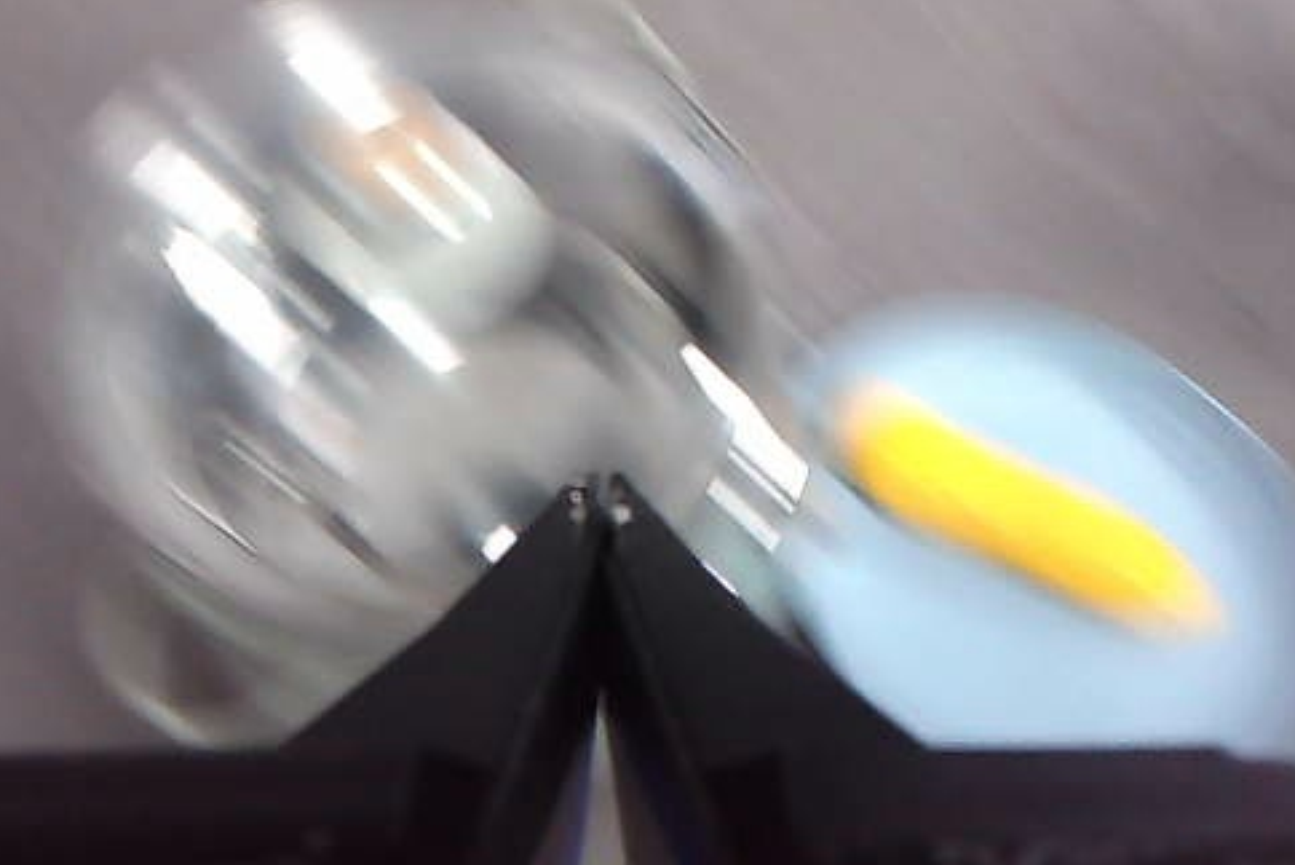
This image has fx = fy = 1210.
What's the depth to the corn at column 1020, row 510, in m? A rough figure will do. Answer: I'd estimate 0.46 metres.
Quick one: depth of the plate at column 983, row 654, in m? A rough figure will do. Answer: It's 0.45 metres away.
Width across the corn at column 1020, row 510, please. Report lengths in m. A rough figure will do. Answer: That'd be about 0.04 metres.
